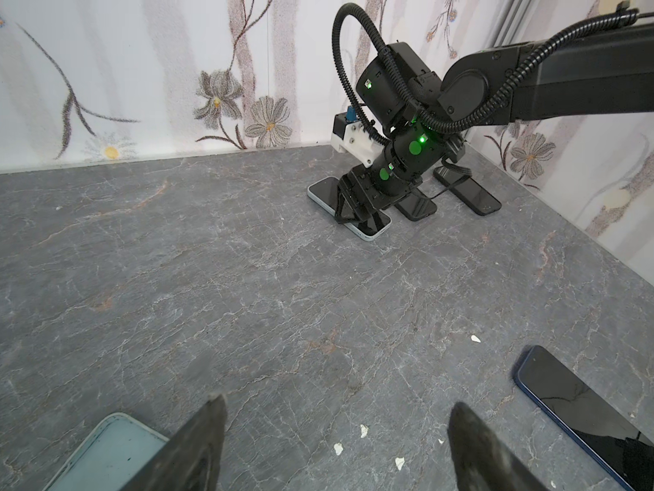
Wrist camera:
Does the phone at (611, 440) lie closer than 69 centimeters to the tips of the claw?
yes
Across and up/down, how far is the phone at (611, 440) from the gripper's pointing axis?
right 30.4 centimeters, down 22.6 centimeters
